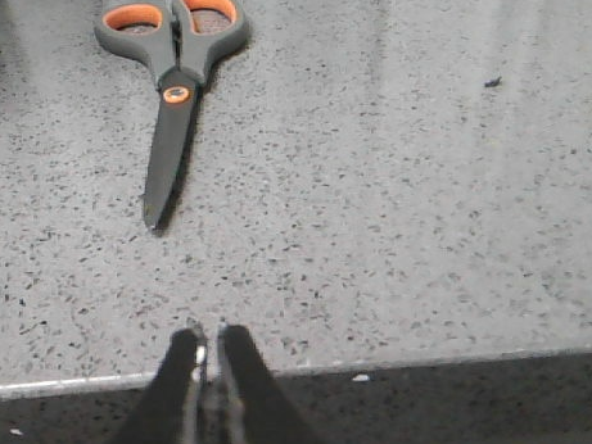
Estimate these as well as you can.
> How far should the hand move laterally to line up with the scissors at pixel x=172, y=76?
0.014 meters left or so.
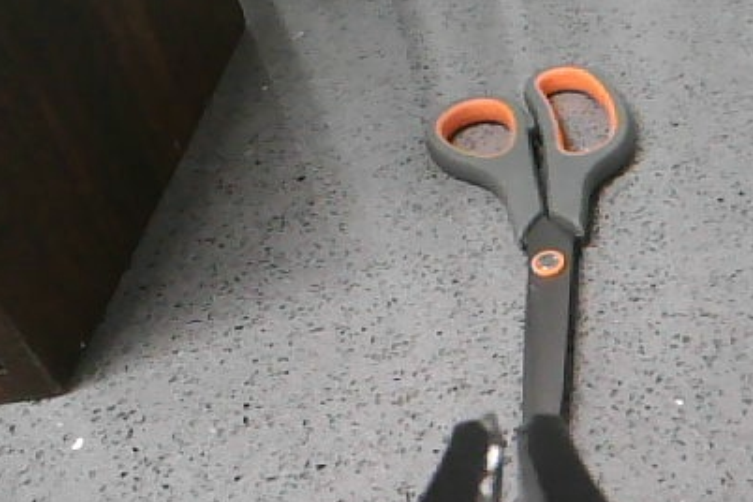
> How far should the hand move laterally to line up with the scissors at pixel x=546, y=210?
0.016 meters right or so.
